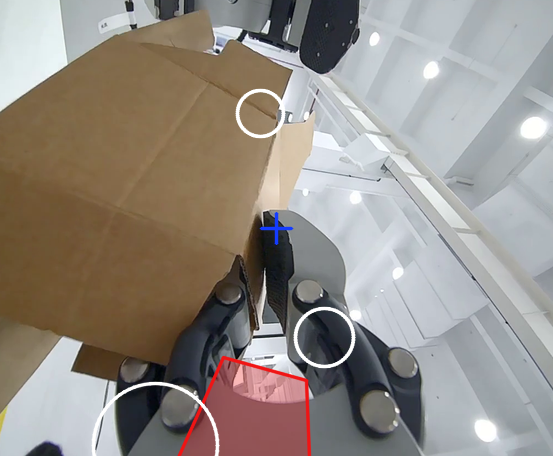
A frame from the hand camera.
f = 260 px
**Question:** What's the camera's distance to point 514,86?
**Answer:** Around 3.80 meters

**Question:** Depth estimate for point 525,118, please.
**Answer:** Around 4.14 meters

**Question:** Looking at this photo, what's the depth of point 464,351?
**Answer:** Around 4.75 meters

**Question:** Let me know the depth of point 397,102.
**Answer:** Around 5.79 meters

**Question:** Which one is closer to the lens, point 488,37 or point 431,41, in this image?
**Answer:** Point 488,37

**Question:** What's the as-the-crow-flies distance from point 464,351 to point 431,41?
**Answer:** Around 6.12 meters

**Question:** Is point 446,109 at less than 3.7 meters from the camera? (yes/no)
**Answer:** No

